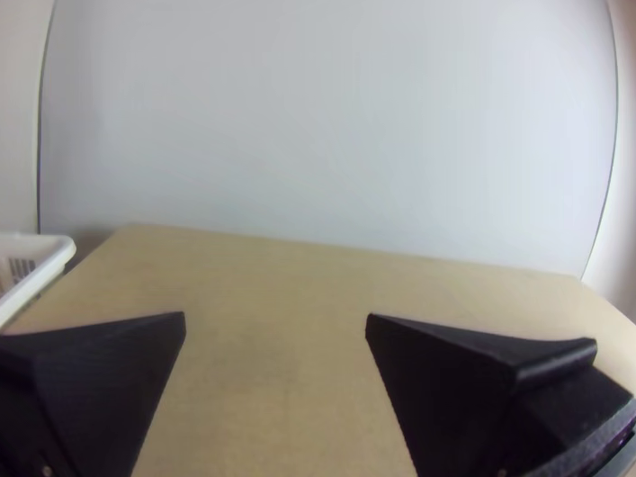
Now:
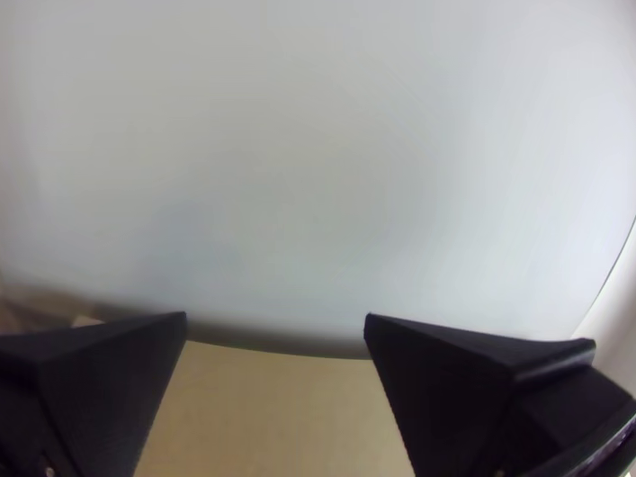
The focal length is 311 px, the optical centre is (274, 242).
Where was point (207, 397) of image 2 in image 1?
[247, 246]
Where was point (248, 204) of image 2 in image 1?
[276, 114]
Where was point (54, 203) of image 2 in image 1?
[110, 126]
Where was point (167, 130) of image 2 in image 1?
[216, 60]
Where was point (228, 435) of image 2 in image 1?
[270, 265]
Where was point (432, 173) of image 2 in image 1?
[412, 90]
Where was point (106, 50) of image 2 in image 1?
[171, 9]
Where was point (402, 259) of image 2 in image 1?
[402, 162]
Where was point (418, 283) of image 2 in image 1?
[420, 188]
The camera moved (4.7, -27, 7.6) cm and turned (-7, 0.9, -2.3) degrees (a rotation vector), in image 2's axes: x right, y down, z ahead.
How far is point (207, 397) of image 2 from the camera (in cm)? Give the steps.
Match in image 1: (247, 246)
Lens distortion: too large to triangulate
Depth by eye ~ 39.1 cm
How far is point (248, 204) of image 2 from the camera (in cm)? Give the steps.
Match in image 1: (276, 114)
Lens distortion: too large to triangulate
Depth by eye ~ 47.8 cm
